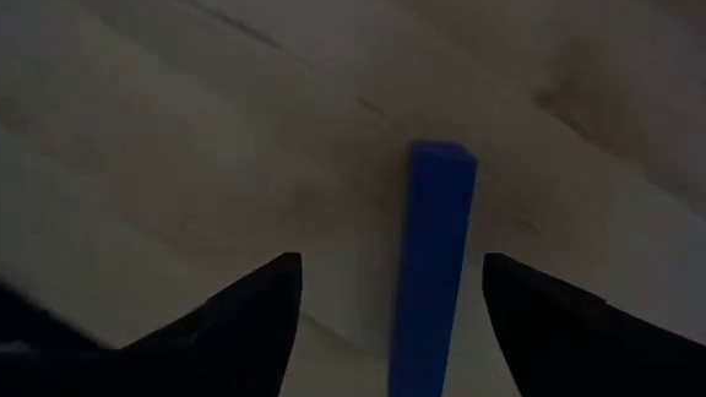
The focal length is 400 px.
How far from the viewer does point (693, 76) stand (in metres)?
0.097

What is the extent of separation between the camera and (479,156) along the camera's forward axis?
111 millimetres

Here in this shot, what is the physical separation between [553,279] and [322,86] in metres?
0.077

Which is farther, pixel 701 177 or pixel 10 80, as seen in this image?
pixel 10 80

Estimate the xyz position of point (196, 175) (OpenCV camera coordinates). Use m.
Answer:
(-0.050, -0.007, 0.127)

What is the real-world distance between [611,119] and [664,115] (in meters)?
0.013

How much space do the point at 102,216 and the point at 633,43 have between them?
0.167m

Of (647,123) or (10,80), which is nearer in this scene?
(647,123)

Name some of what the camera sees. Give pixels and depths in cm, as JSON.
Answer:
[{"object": "blue bar", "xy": [434, 271], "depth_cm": 10.7}]

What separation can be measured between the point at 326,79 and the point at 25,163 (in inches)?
4.35

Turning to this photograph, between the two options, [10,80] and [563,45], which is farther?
[10,80]

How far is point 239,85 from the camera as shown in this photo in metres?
0.117

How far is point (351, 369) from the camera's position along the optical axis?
5.42 inches

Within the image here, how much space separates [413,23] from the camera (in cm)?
10.5

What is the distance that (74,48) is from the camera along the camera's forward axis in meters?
0.123

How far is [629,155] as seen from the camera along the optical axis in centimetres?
10.5

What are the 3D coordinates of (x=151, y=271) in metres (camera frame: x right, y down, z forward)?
(-0.071, 0.026, 0.141)

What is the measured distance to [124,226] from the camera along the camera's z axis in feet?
0.450
